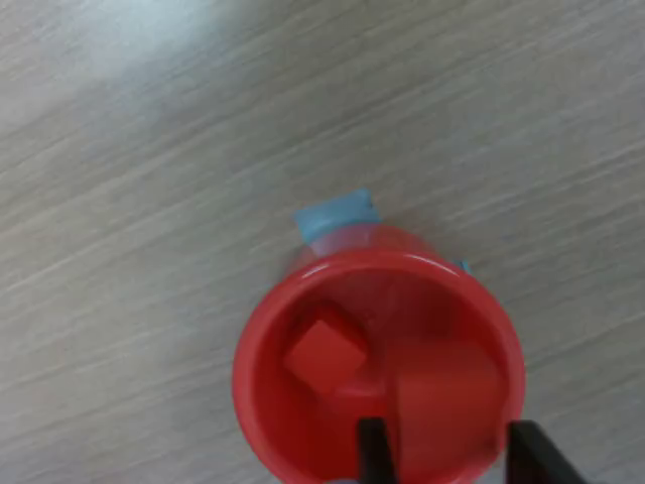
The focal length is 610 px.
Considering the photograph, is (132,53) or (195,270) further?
(195,270)

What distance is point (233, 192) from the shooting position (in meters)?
0.262

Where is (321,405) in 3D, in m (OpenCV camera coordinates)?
(0.000, 0.068, 0.258)

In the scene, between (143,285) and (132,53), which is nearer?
(132,53)

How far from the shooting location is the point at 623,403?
0.928ft

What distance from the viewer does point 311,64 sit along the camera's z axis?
0.247 metres

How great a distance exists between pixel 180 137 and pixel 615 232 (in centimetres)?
18.6

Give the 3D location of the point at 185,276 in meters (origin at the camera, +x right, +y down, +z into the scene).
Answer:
(-0.060, 0.015, 0.272)

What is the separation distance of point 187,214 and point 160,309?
46 millimetres

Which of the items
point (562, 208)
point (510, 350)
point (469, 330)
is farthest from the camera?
point (562, 208)

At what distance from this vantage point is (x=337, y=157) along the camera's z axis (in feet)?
0.843

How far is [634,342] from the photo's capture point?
275mm

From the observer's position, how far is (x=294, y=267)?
221 millimetres

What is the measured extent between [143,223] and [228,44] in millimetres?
83

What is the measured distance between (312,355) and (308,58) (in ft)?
0.388

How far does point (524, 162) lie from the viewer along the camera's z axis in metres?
0.256

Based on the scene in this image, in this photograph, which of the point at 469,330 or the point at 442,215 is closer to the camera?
the point at 469,330

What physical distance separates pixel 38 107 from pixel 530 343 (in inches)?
9.15

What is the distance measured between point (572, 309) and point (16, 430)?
0.857 ft

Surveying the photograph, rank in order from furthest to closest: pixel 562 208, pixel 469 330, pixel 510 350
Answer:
pixel 562 208
pixel 469 330
pixel 510 350

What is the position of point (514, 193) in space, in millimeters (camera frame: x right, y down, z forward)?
(81, -21, 259)

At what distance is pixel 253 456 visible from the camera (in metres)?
0.295

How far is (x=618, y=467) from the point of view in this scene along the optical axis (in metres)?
0.292
